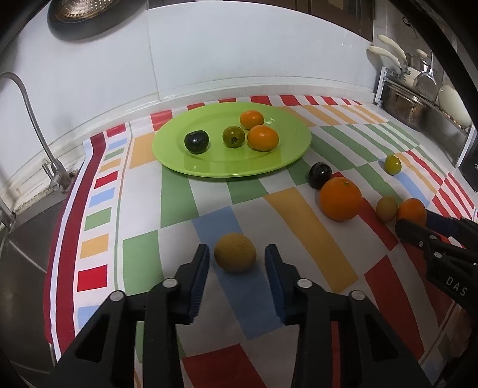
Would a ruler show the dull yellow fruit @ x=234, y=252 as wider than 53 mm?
no
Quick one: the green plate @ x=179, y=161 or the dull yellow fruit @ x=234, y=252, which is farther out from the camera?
the green plate
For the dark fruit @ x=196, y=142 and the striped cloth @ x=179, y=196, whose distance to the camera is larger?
the dark fruit
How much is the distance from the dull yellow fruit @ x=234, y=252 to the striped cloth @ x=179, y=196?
95 mm
